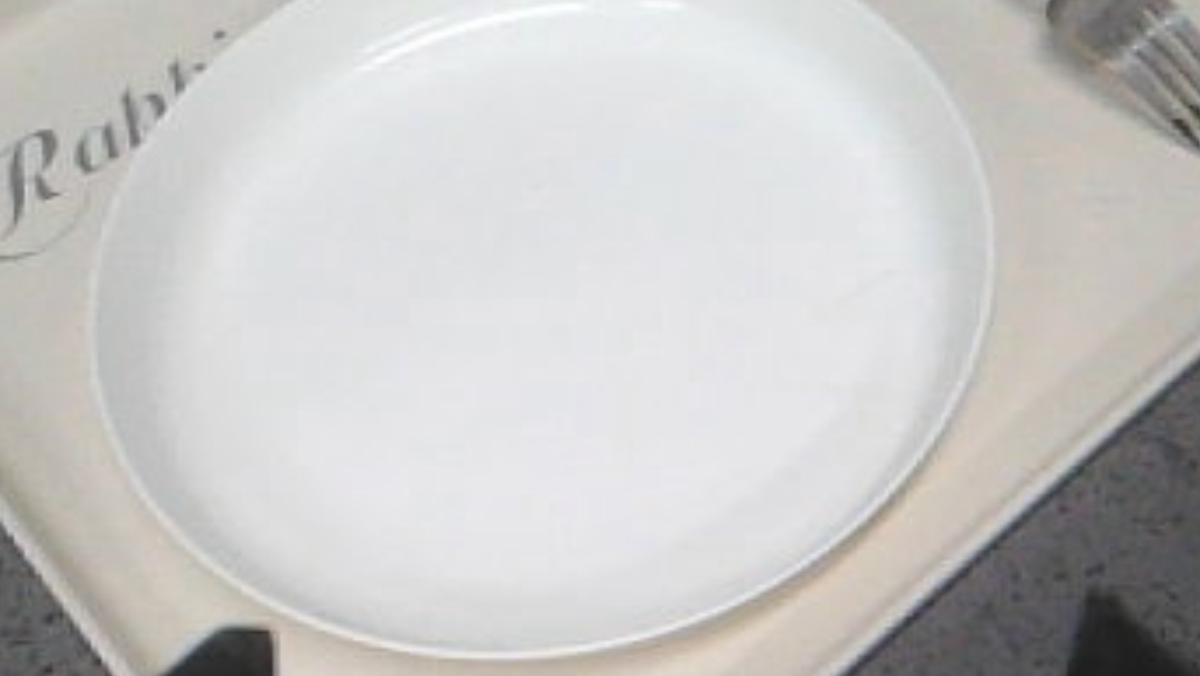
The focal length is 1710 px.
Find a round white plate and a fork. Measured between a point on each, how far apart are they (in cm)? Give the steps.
Round white plate: pixel (544, 281), depth ≈ 36.4 cm
Fork: pixel (1114, 19), depth ≈ 38.5 cm
Offset in the image plane ≈ 13.9 cm
Depth offset = 38.5 - 36.4 = 2.1 cm
Distance = √(offset in the image plane² + depth offset²) = √(13.9² + 2.1²) = 14.1 cm
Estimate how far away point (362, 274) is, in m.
0.369
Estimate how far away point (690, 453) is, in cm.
33.9
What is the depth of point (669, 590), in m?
0.322
